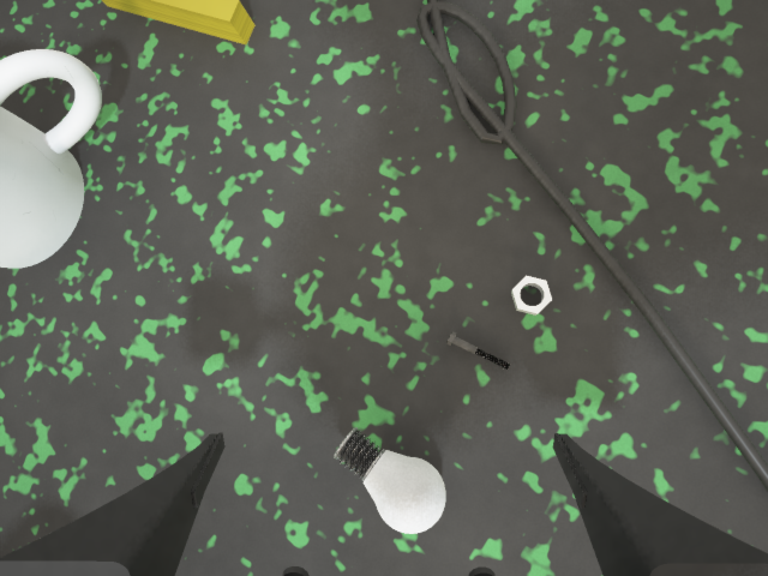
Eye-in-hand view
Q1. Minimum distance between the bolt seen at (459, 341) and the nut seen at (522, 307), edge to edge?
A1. approx. 0.019 m

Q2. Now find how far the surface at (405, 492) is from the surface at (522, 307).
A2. approx. 0.078 m

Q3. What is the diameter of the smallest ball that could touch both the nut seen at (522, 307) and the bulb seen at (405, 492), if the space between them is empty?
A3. approx. 0.065 m

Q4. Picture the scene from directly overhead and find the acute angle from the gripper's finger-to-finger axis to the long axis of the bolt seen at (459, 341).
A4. approx. 27°

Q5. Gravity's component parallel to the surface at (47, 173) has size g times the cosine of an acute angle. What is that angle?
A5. approx. 3°

